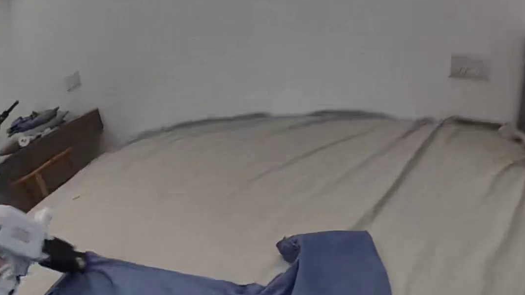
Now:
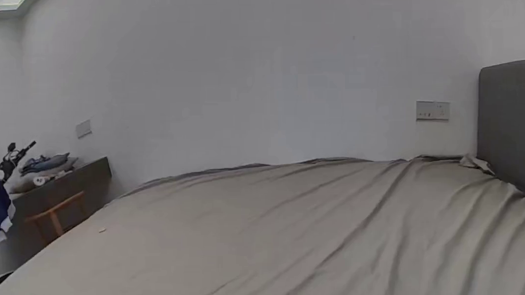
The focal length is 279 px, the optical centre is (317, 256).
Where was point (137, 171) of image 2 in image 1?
[129, 122]
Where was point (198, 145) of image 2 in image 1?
[192, 93]
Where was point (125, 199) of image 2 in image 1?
[110, 156]
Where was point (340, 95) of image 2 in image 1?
[360, 37]
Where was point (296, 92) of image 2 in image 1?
[306, 32]
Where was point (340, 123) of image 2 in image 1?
[358, 70]
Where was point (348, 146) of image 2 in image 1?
[366, 98]
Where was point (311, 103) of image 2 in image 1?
[323, 46]
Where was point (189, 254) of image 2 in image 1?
[145, 242]
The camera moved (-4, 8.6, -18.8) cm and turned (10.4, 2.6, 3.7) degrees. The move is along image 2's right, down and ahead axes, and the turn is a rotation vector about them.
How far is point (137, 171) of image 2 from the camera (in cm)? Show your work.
Match in image 1: (129, 122)
Lens distortion: too large to triangulate
Estimated depth ≈ 153.3 cm
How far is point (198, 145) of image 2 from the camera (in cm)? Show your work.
Match in image 1: (192, 93)
Lens distortion: too large to triangulate
Estimated depth ≈ 142.7 cm
